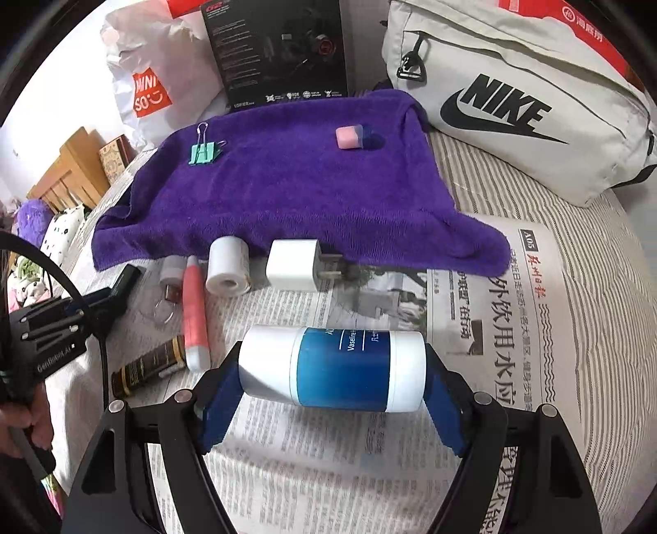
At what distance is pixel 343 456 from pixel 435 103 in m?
0.326

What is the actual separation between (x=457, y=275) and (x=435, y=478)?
0.126m

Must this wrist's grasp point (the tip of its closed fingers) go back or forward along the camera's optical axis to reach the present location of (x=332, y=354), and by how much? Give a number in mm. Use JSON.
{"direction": "back", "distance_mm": 38}

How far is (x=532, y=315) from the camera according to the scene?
0.424 feet

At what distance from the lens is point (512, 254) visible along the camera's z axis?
153 millimetres

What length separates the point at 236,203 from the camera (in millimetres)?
209

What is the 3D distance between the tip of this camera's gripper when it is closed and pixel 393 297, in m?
0.050

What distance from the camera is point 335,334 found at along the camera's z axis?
9.9cm

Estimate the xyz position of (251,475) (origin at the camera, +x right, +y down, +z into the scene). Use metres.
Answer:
(-0.045, 0.106, 0.101)

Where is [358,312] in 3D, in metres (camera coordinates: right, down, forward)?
(0.015, 0.020, 0.152)

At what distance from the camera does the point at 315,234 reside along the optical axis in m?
0.151

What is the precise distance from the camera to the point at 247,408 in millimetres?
125

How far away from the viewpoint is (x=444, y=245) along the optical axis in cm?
14.2

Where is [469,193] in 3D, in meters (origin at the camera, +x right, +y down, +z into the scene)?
(0.124, -0.078, 0.197)

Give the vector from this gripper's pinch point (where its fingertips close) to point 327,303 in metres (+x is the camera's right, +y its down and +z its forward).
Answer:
(-0.005, -0.022, 0.028)

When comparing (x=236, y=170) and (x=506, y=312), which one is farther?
(x=236, y=170)

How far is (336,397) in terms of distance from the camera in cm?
8.8

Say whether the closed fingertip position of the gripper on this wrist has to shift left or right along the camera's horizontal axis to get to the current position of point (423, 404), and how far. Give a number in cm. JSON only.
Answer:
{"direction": "right", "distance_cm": 4.6}

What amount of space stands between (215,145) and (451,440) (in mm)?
338

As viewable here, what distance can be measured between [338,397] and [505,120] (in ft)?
0.929

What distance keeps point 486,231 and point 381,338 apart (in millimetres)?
99

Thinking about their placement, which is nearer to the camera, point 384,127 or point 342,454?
point 342,454

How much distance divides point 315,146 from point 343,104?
0.072 m

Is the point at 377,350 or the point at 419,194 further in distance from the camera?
the point at 419,194

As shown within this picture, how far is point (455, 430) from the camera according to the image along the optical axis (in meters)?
0.060

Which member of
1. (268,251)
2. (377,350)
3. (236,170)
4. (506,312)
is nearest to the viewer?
(377,350)

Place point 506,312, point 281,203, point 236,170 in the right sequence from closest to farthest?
point 506,312 < point 281,203 < point 236,170
